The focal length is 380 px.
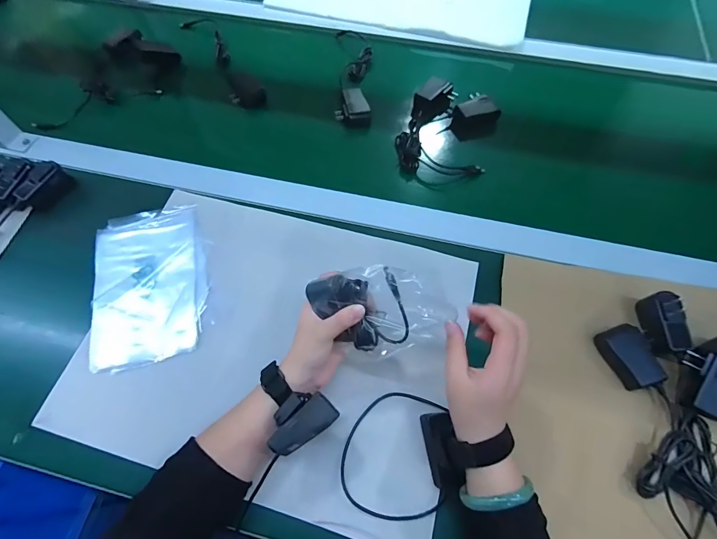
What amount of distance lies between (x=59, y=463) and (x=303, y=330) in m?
0.53

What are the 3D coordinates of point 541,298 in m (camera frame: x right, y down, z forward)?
(0.238, 0.039, 0.495)

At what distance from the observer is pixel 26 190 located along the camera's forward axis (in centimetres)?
55.1

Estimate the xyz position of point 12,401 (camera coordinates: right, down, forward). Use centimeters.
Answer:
(-50.4, 19.3, 54.9)

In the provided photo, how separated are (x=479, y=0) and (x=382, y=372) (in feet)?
2.69

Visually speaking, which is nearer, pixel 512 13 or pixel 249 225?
pixel 249 225

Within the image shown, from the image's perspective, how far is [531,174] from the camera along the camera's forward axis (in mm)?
673

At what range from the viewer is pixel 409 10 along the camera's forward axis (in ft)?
2.76

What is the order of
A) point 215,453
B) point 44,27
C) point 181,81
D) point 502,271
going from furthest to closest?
point 44,27 → point 181,81 → point 502,271 → point 215,453

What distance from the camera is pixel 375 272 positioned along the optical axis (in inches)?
14.48

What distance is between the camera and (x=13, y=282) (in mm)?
551

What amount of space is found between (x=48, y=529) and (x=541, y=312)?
84.6 cm

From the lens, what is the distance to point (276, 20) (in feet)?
2.50

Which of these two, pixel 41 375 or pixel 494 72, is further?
pixel 494 72

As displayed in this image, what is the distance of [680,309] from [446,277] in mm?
269

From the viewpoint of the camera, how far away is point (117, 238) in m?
0.54

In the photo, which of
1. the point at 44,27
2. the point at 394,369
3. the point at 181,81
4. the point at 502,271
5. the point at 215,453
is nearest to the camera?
the point at 215,453

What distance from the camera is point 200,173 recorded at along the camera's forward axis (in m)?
0.62

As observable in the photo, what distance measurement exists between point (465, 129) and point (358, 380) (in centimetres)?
46.9

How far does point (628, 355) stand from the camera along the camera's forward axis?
1.446 feet

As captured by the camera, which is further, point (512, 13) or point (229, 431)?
point (512, 13)

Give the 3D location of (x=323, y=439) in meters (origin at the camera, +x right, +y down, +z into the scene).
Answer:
(-0.040, 0.196, 0.435)

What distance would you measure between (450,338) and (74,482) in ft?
2.32
